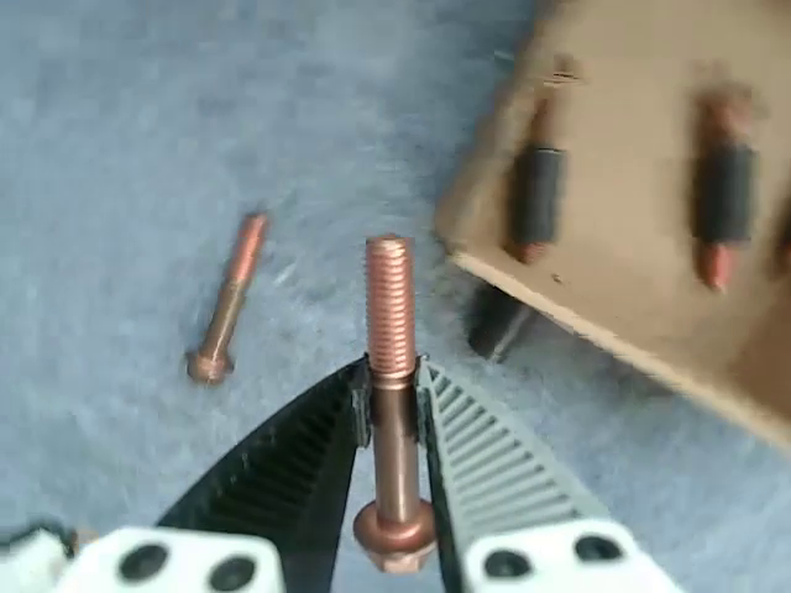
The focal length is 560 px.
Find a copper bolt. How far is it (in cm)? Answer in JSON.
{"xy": [210, 361], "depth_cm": 23.3}
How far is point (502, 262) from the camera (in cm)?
24.0
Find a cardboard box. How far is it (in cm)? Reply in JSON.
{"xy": [616, 281], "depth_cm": 24.9}
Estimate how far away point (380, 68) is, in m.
0.218
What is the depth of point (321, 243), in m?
0.232
